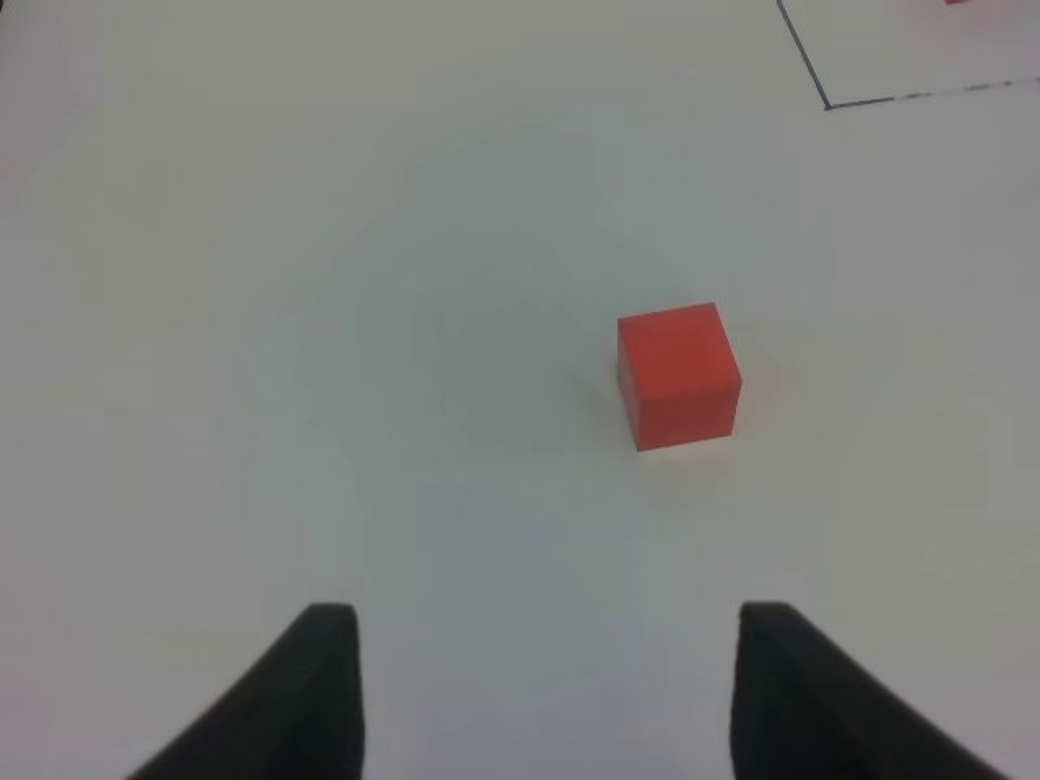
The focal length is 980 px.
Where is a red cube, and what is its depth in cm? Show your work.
Pixel: (678, 374)
Edge pixels: (668, 309), (690, 442)
Apparent span = √((690 - 668)² + (442 - 309)²) = 135 px
True span ≈ 5.3 cm
Distance = focal length × true span / apparent span = 980 × 5.3 / 135 = 38.5 cm
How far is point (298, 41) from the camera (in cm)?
55.9
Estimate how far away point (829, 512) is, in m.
0.372
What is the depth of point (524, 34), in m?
0.556
